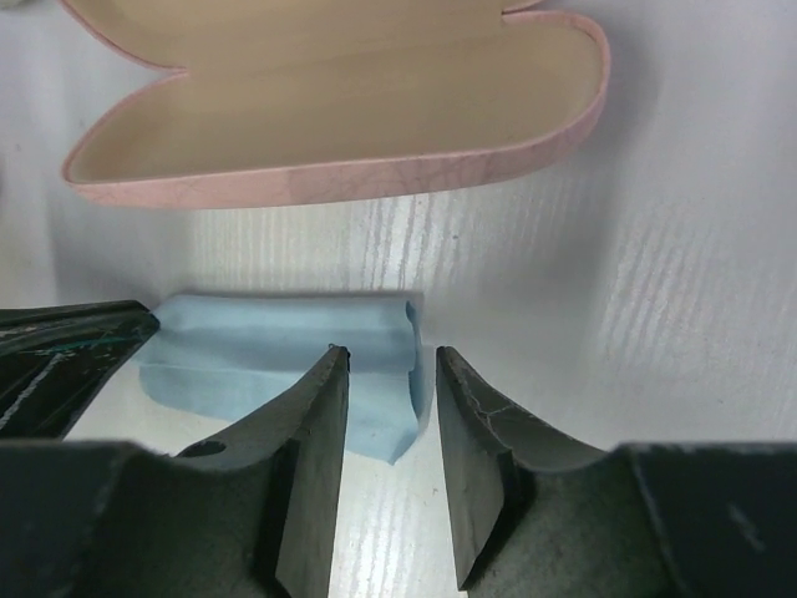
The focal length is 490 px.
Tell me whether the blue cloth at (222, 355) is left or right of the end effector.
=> Left
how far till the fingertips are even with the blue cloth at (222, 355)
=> 30 millimeters
